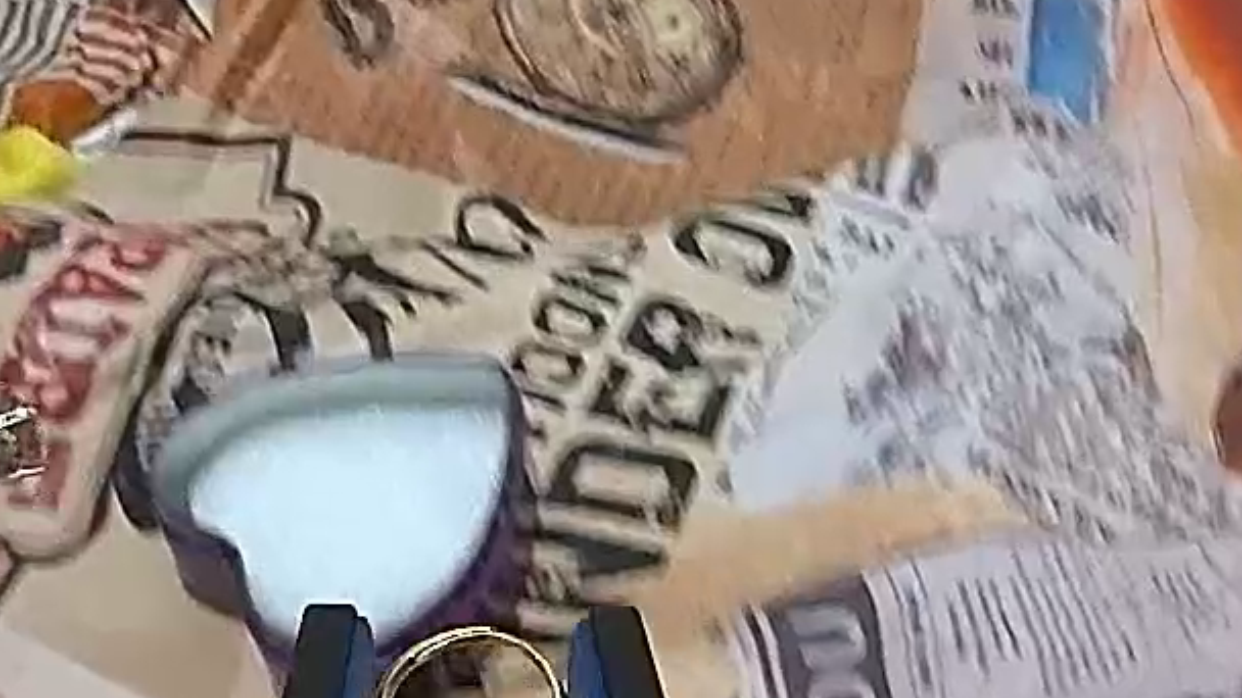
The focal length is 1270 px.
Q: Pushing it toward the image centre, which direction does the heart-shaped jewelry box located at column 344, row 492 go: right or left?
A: Right.
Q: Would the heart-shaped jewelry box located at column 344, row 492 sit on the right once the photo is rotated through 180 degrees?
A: Yes.
